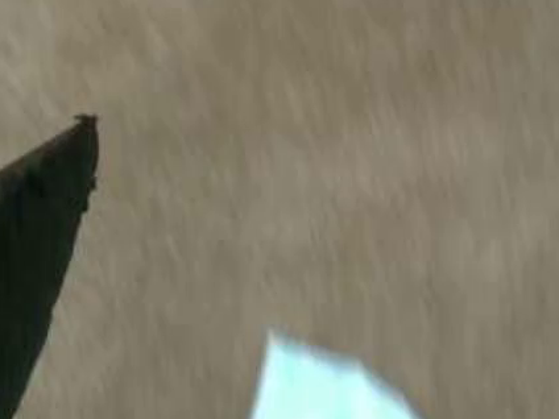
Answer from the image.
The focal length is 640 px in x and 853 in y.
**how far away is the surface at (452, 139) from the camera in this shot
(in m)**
Around 0.351 m

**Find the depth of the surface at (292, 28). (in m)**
Around 0.383 m

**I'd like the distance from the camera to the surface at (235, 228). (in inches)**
Around 14.2 in

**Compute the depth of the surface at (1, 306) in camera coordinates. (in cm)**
Around 9.9 cm

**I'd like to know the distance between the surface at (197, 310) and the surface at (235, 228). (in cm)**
Around 3.9 cm

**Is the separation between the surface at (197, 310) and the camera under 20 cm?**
No

